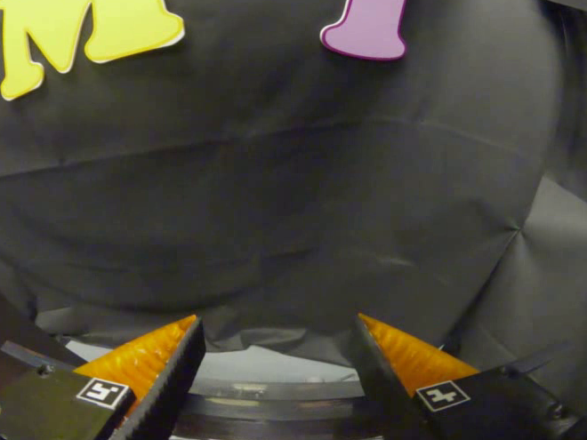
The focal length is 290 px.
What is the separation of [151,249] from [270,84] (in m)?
0.413

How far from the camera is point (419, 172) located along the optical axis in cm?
46.0

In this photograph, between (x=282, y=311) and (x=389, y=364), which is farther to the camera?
(x=282, y=311)

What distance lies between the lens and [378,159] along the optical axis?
18.05 inches

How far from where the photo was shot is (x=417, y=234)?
1.682 feet

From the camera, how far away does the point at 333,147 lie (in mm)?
445

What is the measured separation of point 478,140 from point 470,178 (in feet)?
0.257

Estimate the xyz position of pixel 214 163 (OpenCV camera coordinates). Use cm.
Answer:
(-12.5, -10.4, 43.6)

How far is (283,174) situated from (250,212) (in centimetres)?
9.8

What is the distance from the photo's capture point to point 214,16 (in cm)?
26.7

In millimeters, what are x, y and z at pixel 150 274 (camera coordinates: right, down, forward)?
(-306, 136, 552)

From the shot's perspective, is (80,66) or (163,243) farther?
(163,243)

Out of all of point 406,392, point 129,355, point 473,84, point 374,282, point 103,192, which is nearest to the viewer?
point 406,392

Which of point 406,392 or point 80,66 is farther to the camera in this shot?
point 80,66

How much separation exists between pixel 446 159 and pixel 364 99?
0.609 feet

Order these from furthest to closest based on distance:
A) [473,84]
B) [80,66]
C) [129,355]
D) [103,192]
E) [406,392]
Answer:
[103,192] → [473,84] → [80,66] → [129,355] → [406,392]

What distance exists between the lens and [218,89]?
353 millimetres

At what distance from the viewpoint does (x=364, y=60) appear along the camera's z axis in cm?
35.0

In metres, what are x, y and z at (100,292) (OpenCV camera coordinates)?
(-0.471, 0.208, 0.567)

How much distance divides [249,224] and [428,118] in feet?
1.238

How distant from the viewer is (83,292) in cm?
56.2

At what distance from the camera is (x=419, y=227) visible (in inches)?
19.92

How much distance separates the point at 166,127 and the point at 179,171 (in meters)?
0.087
